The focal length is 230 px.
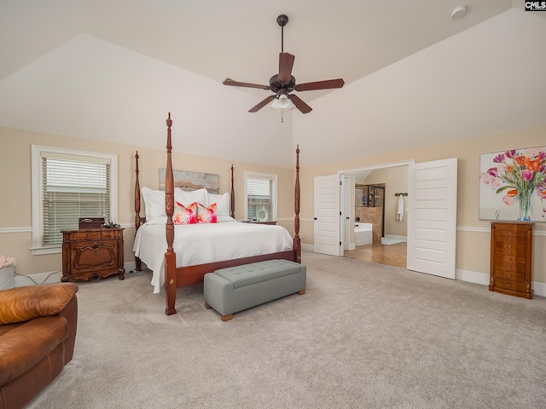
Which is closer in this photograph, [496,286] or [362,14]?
[362,14]

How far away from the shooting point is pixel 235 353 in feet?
6.25

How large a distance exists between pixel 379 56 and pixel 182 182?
403 centimetres

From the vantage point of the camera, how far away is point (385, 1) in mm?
2160

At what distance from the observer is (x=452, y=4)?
88.4 inches

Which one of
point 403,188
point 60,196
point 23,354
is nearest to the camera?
point 23,354

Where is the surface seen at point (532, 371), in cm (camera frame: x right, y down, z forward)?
(190, 123, 169)

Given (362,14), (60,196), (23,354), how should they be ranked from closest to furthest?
1. (23,354)
2. (362,14)
3. (60,196)

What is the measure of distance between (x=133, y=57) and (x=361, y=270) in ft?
16.2

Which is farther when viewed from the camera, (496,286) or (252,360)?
(496,286)

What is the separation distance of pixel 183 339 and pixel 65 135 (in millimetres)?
3795

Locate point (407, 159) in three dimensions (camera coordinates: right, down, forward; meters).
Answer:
(2.65, -0.88, 4.56)

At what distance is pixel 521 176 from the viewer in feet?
10.8

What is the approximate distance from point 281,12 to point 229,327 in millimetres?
3182

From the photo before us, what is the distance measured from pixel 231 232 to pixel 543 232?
4278 mm

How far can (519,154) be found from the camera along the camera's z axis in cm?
333

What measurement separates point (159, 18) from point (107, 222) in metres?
3.26

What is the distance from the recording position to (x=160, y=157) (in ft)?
15.2

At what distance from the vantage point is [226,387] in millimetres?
1552

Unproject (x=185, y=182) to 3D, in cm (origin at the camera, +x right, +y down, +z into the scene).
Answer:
(-184, -46, 487)

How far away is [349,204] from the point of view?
21.4ft

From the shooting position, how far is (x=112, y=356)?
185cm
